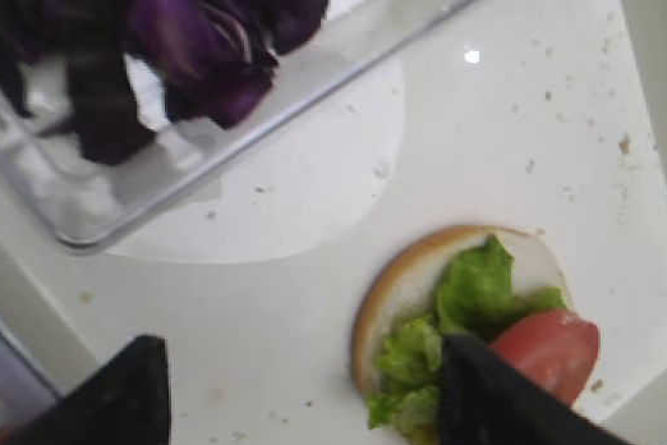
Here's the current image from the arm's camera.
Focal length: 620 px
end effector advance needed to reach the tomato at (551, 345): 75 mm
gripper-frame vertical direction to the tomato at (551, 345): Down
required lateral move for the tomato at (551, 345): Right
